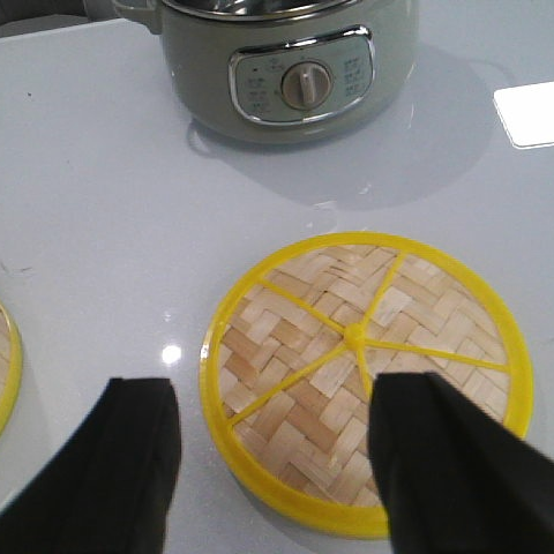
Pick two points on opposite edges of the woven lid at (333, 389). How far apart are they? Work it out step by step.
Real span ≈ 22.0 cm
Endpoints: (230, 465), (482, 283)
Span in pixels = sqrt((482 - 230)^2 + (465 - 283)^2) = 311 px
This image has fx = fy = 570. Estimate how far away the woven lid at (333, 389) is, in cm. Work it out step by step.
Distance = focal length * real span / span in pixels = 570 * 22.0 / 311 = 40.3 cm
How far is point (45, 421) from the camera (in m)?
0.419
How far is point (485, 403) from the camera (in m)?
0.357
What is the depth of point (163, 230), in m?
0.518
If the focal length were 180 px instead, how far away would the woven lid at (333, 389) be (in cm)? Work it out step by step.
Distance = focal length * real span / span in pixels = 180 * 22.0 / 311 = 12.7 cm
